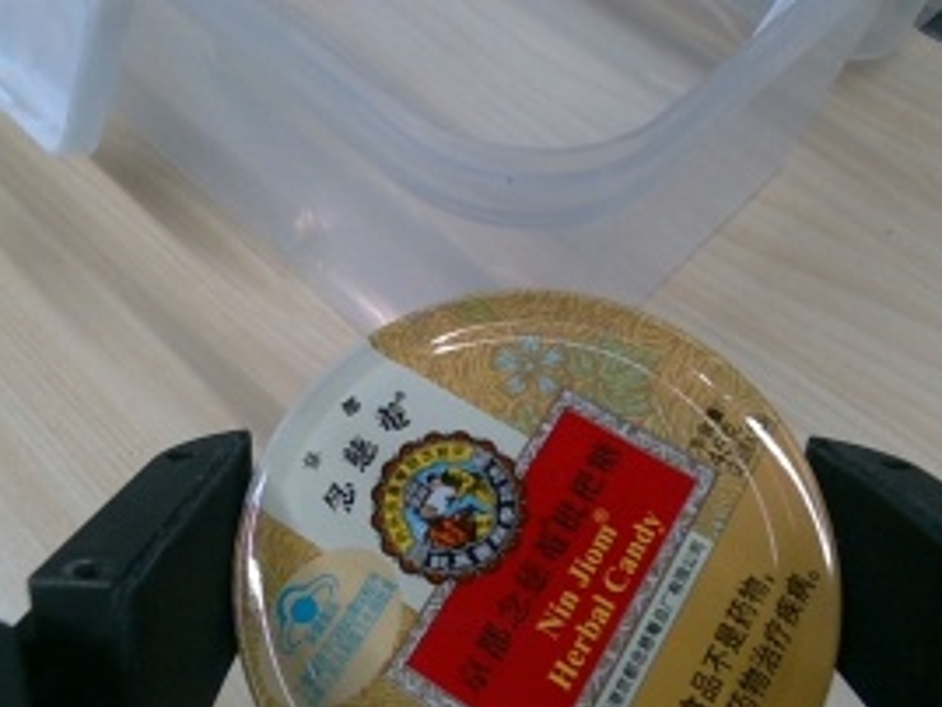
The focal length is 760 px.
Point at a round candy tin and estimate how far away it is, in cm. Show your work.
Position in the image: (537, 589)
Opposite edges: (239, 563), (831, 563)
Apparent span = 831 − 239 = 592 px
Actual span ≈ 6.3 cm
Depth = focal length × actual span ÷ apparent span = 760 × 6.3 ÷ 592 = 8.1 cm
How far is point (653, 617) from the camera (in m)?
0.079
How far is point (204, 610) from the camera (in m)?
0.079
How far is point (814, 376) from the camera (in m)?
0.238
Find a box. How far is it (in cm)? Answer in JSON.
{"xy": [569, 96], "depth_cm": 28.4}
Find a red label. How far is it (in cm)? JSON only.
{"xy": [513, 645], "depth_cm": 7.9}
